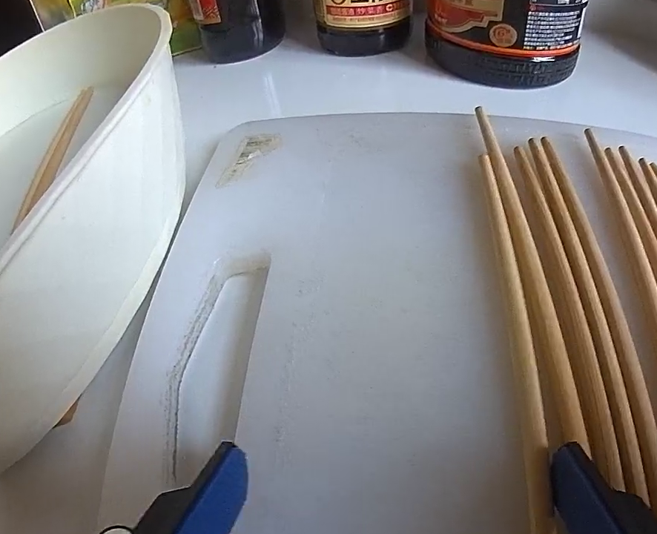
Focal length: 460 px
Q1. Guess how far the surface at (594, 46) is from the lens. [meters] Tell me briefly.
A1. Looking through the camera, the surface at (594, 46) is about 0.277 m away.

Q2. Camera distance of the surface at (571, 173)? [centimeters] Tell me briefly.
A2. Seen from the camera, the surface at (571, 173) lies at a depth of 16.9 cm.

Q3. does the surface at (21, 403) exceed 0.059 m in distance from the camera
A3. yes

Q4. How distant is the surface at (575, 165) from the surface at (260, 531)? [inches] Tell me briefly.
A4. The straight-line distance between the surface at (260, 531) and the surface at (575, 165) is 7.2 in.

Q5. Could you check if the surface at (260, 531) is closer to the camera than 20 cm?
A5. yes

